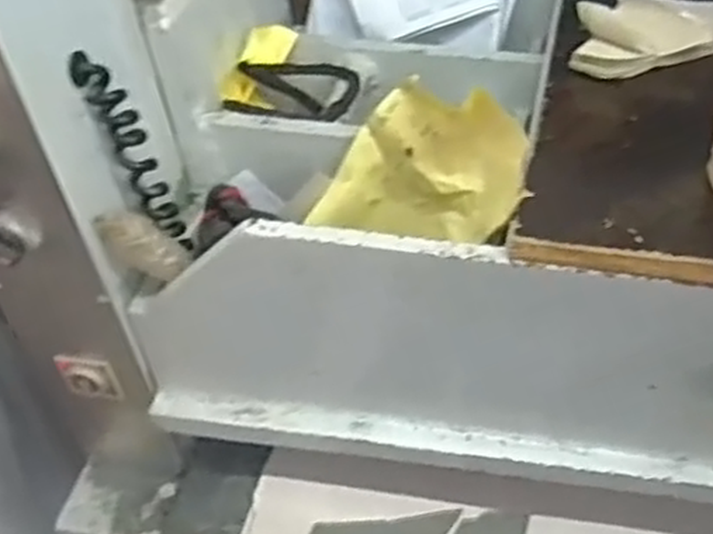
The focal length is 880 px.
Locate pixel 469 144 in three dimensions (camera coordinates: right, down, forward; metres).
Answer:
(0.089, -0.094, 0.676)

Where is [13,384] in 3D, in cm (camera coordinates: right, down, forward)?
(-43.2, 15.4, 119.2)

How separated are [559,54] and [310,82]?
230mm

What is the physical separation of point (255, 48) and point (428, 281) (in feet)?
0.879

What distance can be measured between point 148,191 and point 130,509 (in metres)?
0.350

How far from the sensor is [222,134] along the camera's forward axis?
2.539 feet

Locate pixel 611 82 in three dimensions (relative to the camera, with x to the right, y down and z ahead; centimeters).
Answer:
(21.1, -15.2, 71.2)

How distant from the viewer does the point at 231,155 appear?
78.7cm

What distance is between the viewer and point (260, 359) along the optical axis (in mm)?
971

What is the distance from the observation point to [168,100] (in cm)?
75.5

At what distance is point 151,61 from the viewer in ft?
2.374

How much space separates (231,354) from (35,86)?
1.446 ft

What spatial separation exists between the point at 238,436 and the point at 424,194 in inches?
10.40

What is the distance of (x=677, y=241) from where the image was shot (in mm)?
546

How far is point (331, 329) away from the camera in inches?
37.15

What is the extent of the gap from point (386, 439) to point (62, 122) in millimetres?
342

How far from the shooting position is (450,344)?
871mm

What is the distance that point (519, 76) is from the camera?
2.619 feet
